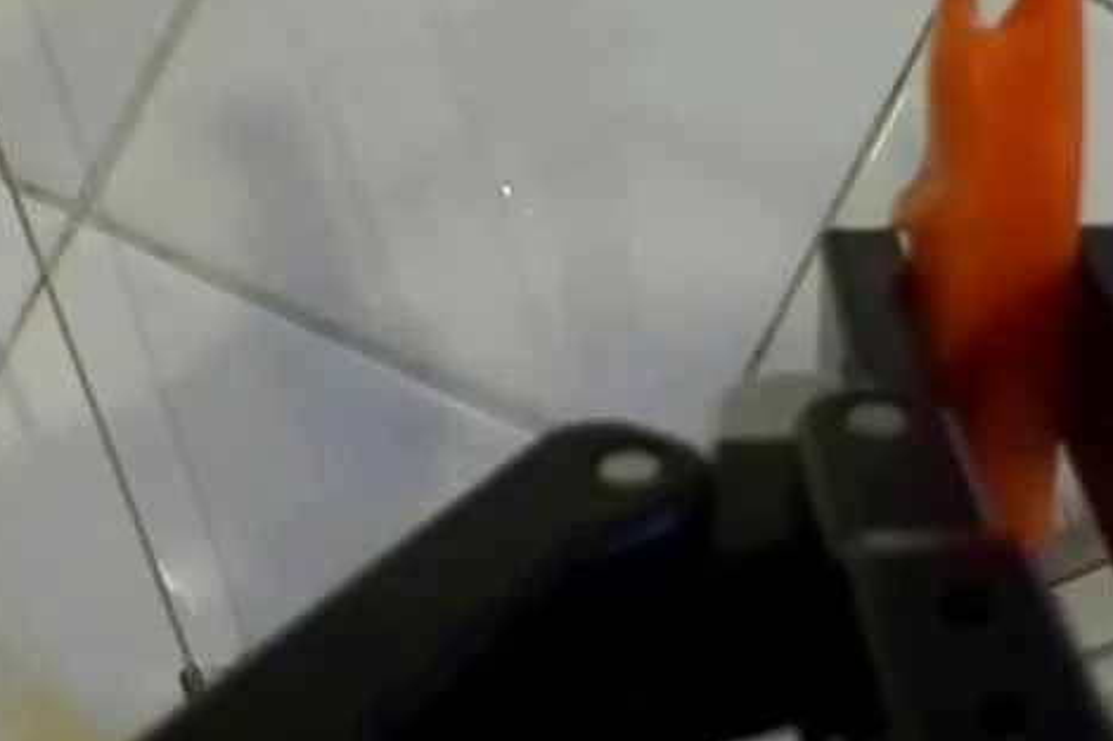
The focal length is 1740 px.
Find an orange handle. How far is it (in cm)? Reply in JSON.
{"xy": [986, 209], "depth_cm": 15.8}
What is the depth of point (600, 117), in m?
0.287
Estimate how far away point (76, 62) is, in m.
0.265
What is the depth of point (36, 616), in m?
0.274
